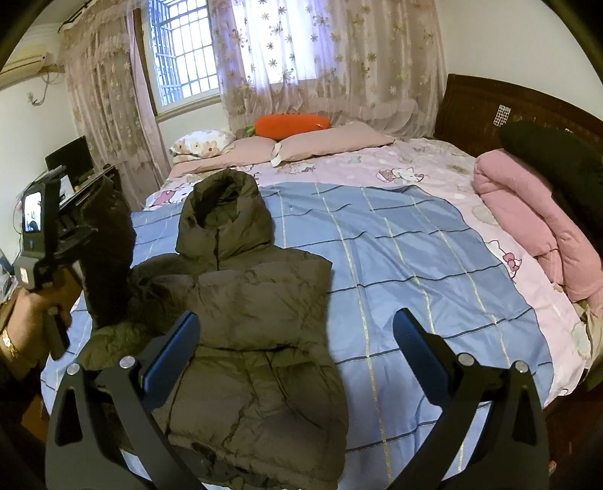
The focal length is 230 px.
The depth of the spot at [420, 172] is 89.2 cm.
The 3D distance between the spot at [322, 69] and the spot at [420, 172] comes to 95.7 cm.
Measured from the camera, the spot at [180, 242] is 59.6 cm away.
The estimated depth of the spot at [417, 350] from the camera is 8.2 cm.
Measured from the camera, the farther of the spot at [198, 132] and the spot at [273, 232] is the spot at [198, 132].
